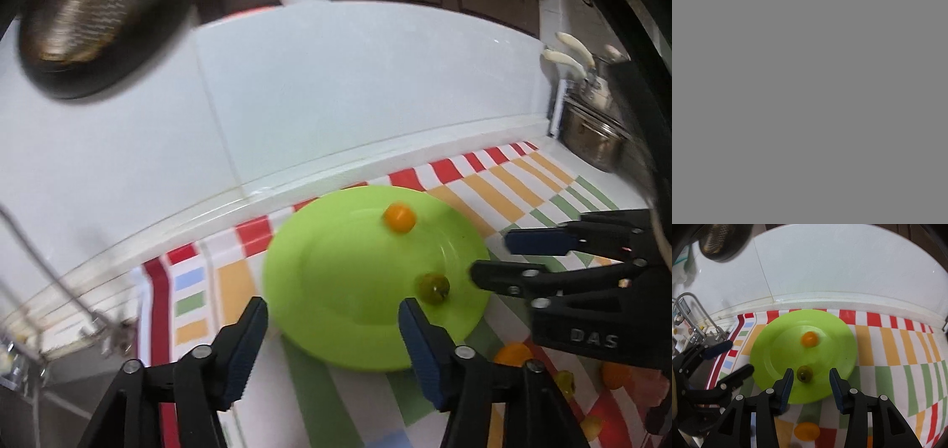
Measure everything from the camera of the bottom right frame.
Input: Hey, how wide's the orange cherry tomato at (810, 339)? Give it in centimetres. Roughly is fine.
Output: 4
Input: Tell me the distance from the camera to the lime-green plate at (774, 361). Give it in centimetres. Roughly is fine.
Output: 20
